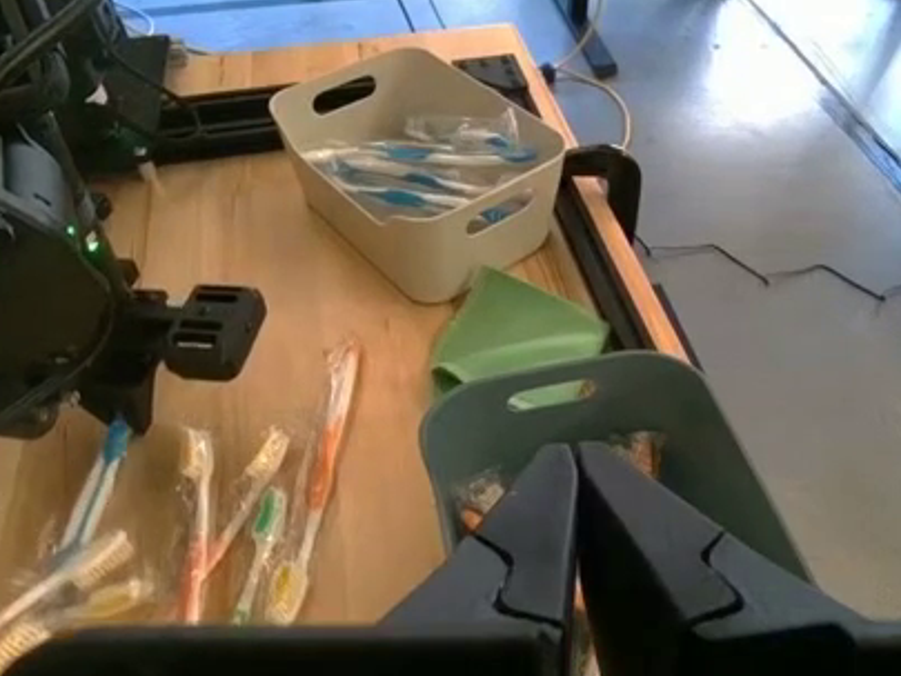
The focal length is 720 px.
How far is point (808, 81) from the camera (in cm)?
235.8
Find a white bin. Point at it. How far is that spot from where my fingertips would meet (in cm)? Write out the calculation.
Where the fingertips would meet: pixel (582, 466), depth ~ 10.9 cm
White bin: pixel (423, 252), depth ~ 45.8 cm
Forward = object depth - fingertip depth = 45.8 - 10.9 = 34.9 cm
Right of the fingertips ~ -6.7 cm
Down from the fingertips ~ -7.7 cm
Total distance = sqrt(forward**2 + right**2 + down**2) = sqrt(34.9**2 + (-6.7)**2 + (-7.7)**2) = 36.4 cm
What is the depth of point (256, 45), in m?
2.45
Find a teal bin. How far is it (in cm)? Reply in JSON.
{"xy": [646, 392], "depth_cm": 37.2}
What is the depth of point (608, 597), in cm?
8.2
